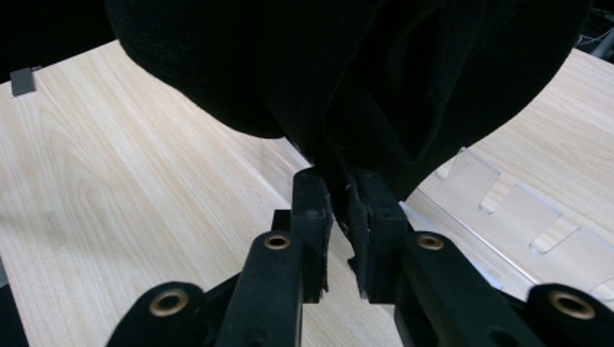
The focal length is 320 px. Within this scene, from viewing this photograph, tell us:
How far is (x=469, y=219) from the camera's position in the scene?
0.244m

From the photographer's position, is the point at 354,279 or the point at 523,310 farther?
the point at 354,279

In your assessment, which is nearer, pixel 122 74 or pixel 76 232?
pixel 76 232

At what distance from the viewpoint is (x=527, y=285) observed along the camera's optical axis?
22.1cm

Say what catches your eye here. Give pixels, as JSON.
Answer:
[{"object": "clear plastic tray", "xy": [509, 203]}]

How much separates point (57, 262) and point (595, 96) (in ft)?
1.752

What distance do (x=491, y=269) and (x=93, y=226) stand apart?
0.307 m

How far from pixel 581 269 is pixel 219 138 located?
0.946 ft

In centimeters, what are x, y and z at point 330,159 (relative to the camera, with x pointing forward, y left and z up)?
(10.1, -0.8, 0.4)

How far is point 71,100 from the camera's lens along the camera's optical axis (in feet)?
1.081

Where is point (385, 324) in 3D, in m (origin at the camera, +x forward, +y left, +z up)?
(0.211, -0.054, -0.102)

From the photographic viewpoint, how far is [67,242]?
241mm

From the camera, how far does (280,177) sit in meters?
0.276

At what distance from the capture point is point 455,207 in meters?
0.252

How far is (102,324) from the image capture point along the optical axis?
209mm

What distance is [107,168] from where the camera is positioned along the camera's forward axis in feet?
0.919

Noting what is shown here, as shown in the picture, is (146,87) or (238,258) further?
(146,87)

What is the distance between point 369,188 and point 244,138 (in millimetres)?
228
